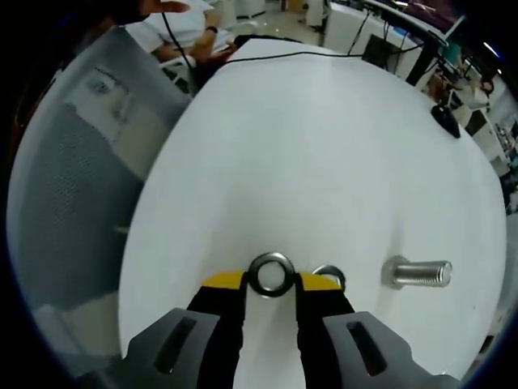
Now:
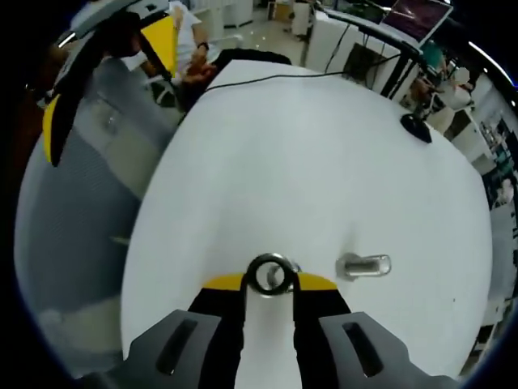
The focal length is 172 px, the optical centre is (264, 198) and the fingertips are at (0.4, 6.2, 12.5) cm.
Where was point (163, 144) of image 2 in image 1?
[173, 124]
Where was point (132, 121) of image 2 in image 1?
[140, 98]
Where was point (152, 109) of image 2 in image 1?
[163, 83]
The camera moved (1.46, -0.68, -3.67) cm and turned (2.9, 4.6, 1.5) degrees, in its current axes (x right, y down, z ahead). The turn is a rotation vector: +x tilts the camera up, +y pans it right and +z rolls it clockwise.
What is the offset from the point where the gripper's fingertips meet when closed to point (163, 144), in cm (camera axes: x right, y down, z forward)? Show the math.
Match in image 1: (173, 124)
Lens distortion: too large to triangulate
Depth by eye ≈ 23.5 cm
Right of the camera ≈ -16.5 cm
Down from the camera ≈ -8.7 cm
Offset = (right, down, depth) - fingertips = (-16.5, -8.7, 23.5) - (0.4, 6.2, 12.5) = (-16.9, -14.9, 11.0) cm
Would closing now pinch that exact spot? no
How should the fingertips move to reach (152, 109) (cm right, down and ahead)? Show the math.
Match in image 1: (163, 83)
Lens distortion: too large to triangulate
Depth by eye ≈ 19.0 cm
Right of the camera ≈ -16.7 cm
Down from the camera ≈ -13.3 cm
Offset = (right, down, depth) - fingertips = (-16.7, -13.3, 19.0) - (0.4, 6.2, 12.5) = (-17.1, -19.5, 6.5) cm
Would closing now pinch that exact spot? no
